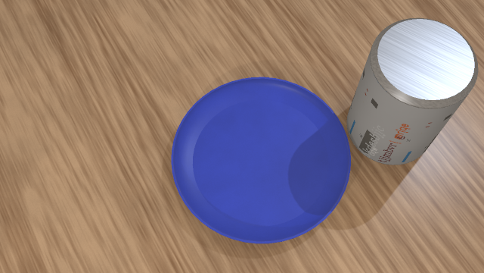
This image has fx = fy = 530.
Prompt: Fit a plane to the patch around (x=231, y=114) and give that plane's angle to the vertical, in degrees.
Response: 90

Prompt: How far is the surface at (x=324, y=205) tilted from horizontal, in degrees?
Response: 28

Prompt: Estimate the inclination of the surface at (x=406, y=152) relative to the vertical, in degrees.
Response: 0

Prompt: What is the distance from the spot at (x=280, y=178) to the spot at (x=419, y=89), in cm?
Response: 14.0

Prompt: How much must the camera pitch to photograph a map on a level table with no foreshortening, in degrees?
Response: 25

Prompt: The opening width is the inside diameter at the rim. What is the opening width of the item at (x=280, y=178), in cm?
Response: 14.6

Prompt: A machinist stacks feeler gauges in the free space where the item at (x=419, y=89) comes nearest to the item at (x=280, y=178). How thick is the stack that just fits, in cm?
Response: 0.5

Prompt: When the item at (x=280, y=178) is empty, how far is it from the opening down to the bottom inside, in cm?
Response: 1.2

